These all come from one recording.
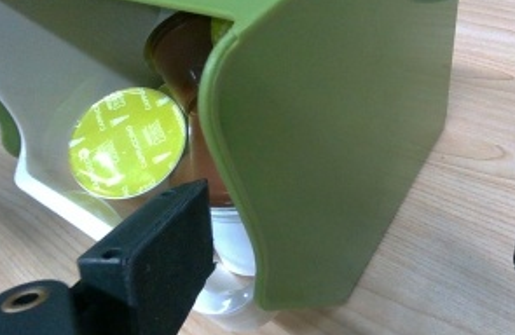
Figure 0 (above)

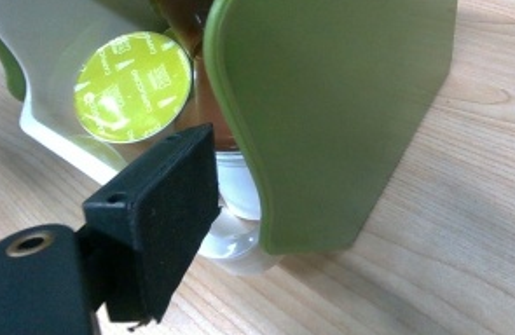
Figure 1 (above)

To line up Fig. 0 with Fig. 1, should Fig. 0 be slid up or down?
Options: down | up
up
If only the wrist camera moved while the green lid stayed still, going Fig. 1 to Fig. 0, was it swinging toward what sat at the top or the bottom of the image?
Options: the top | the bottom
the top
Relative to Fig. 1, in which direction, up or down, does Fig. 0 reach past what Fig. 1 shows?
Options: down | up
up
